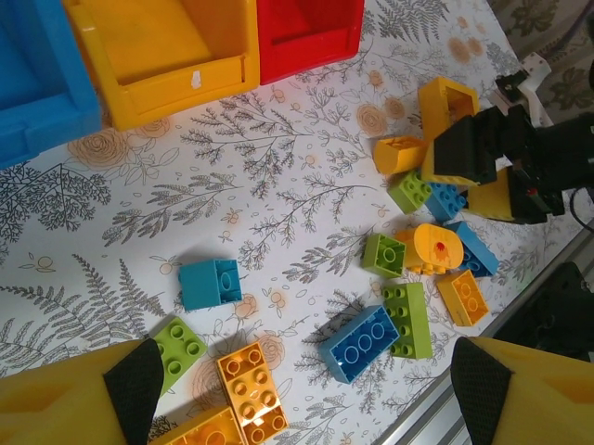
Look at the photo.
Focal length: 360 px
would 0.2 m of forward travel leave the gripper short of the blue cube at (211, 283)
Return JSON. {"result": false}
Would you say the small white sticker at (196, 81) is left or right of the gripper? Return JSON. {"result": "left"}
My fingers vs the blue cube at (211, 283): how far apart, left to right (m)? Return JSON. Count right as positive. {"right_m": -0.062}
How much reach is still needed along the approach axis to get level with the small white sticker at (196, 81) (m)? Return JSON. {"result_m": 0.212}
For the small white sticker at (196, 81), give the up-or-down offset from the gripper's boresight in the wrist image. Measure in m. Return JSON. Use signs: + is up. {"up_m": 0.051}
